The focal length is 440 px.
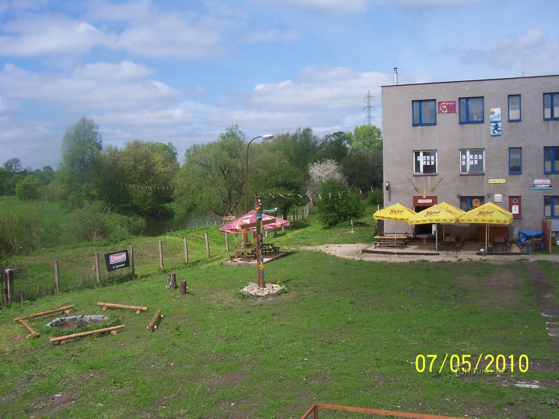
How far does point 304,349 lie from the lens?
8.98 m

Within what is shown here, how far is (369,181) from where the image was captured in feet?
213

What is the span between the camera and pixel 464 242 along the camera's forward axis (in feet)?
80.0

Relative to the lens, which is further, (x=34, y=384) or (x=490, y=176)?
(x=490, y=176)

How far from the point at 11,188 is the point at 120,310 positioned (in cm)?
4236

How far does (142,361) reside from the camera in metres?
8.77

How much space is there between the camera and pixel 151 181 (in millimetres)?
62125

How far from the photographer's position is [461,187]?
82.7ft

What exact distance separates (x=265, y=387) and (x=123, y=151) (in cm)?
6052

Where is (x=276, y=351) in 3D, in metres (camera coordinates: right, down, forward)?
(-0.06, 2.91, 8.94)

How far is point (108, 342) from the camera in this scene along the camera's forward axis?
10.2 metres

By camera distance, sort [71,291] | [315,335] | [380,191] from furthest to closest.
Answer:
[380,191]
[71,291]
[315,335]

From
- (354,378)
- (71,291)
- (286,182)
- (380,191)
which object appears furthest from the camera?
(380,191)

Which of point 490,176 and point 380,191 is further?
point 380,191

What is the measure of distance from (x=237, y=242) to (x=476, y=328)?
22.5 m

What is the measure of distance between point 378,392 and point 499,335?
4029mm

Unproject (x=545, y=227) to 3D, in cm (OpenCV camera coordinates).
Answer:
(1367, 93, 2250)

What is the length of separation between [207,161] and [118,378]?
158 feet

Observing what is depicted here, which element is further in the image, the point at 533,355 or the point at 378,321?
the point at 378,321

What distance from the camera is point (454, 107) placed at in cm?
2538

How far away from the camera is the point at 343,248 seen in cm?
2434

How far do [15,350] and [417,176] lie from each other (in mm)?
22041

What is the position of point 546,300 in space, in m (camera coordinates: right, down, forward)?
(7.53, 2.56, 12.34)
